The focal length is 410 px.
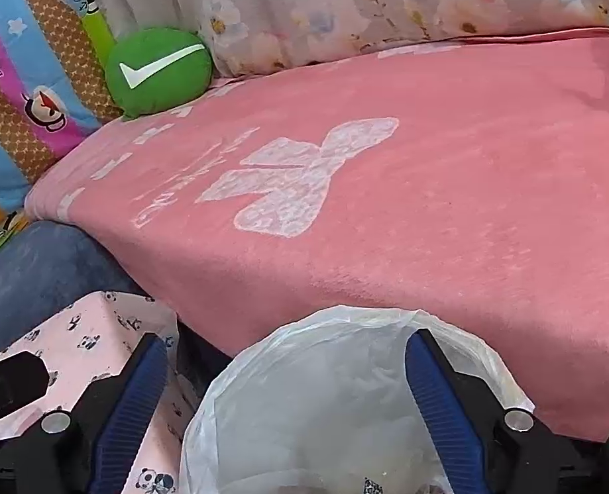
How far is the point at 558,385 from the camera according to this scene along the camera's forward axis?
0.872ft

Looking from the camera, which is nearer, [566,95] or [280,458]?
[280,458]

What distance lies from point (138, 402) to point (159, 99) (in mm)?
1257

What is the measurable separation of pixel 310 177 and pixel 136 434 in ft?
1.48

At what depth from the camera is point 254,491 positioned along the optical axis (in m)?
0.32

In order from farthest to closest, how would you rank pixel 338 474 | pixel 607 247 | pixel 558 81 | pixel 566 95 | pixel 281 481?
1. pixel 558 81
2. pixel 566 95
3. pixel 338 474
4. pixel 281 481
5. pixel 607 247

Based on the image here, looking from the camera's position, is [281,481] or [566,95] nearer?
[281,481]

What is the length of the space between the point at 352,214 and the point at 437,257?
11.5cm

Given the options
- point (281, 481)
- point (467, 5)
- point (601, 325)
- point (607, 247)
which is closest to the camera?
point (601, 325)

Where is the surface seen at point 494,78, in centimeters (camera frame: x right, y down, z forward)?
(30.9, -26.9, 57.4)

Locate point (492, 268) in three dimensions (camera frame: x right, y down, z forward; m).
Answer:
(0.152, 0.018, 0.309)

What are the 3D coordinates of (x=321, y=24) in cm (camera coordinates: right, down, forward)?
(4.6, -55.6, 92.1)

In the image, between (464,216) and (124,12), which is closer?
(464,216)

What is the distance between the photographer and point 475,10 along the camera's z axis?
699 mm

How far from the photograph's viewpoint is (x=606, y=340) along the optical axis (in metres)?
0.23

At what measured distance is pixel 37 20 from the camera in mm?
901

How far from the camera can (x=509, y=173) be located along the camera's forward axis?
38.8cm

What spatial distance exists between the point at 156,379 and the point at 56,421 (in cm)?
3.7

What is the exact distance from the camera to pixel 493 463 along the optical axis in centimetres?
7.1

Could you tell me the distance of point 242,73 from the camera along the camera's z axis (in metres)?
1.19

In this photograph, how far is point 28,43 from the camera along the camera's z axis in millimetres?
900

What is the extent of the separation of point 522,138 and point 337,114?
32.4 centimetres

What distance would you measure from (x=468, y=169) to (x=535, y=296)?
0.19 metres
